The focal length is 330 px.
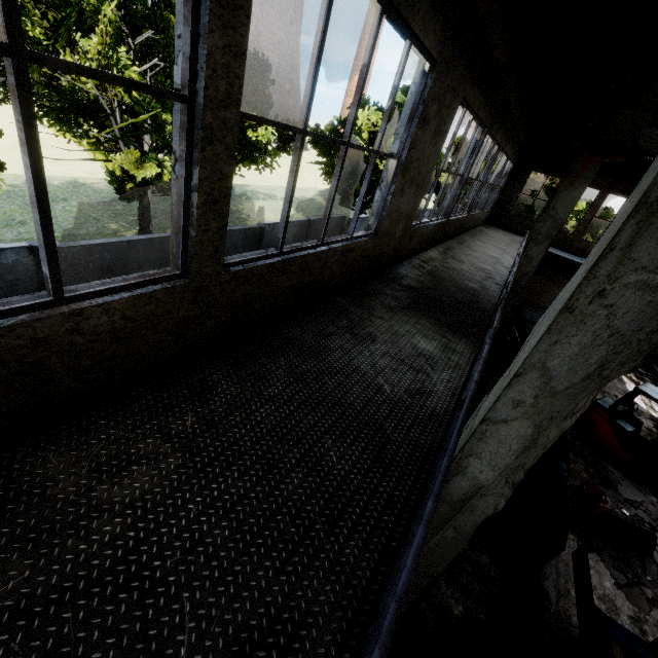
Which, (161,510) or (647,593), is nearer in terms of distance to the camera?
(161,510)

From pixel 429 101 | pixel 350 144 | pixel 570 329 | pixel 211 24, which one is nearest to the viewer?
pixel 570 329

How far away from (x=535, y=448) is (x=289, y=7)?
110m

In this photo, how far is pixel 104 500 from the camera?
82.3 inches

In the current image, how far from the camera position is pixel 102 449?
2.36 m

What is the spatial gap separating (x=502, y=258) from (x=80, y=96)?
1507 centimetres

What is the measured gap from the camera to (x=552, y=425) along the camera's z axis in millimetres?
2082

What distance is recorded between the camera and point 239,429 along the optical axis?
282 centimetres

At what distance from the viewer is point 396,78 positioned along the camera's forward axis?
4.30 meters

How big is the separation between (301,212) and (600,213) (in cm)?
3320

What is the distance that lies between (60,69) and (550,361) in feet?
9.99

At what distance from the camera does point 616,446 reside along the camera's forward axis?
10.5m

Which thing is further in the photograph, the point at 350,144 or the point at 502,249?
the point at 502,249

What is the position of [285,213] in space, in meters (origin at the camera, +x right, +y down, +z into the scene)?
(-0.49, -1.28, 3.65)

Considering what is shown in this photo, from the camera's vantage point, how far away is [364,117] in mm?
17906

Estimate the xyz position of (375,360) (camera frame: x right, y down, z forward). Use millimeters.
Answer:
(609, 408, 4285)

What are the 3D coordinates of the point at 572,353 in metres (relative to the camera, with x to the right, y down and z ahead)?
(1.41, 0.14, 1.90)

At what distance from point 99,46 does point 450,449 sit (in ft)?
46.6

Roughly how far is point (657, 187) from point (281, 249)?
3.16 meters

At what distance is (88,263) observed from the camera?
657 cm

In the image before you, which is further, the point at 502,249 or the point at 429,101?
the point at 502,249

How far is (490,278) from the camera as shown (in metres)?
9.58

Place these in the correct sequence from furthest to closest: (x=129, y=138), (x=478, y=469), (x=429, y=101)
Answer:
(x=129, y=138), (x=429, y=101), (x=478, y=469)
